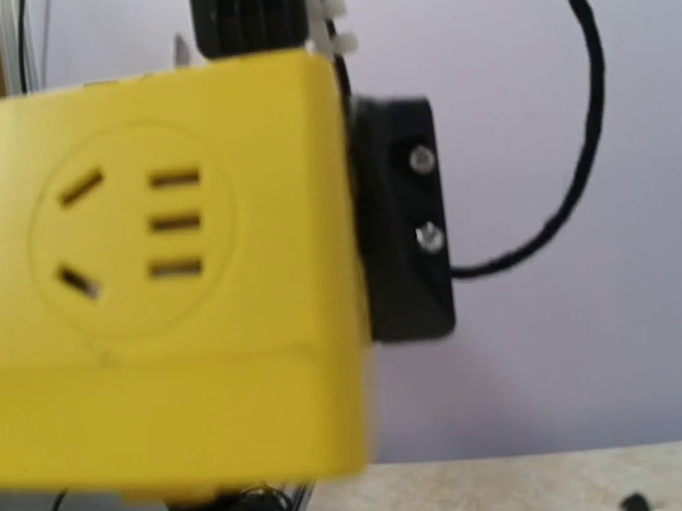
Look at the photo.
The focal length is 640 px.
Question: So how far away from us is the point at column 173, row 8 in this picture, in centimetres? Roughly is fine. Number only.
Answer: 69

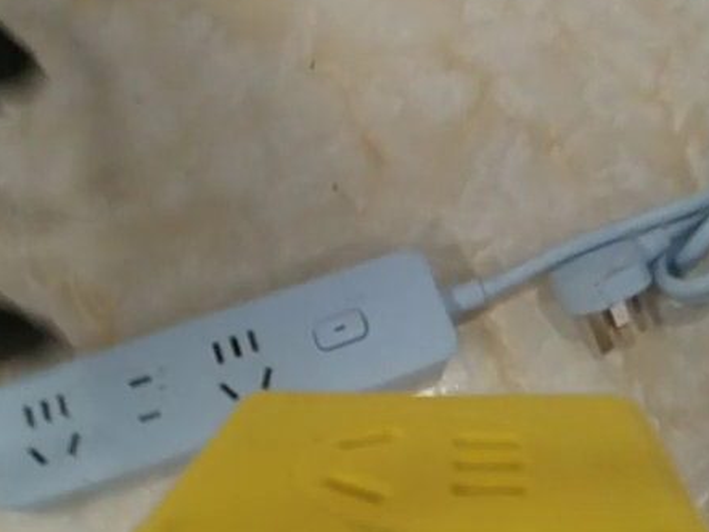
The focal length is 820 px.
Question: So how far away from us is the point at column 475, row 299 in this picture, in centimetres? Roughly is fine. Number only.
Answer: 30

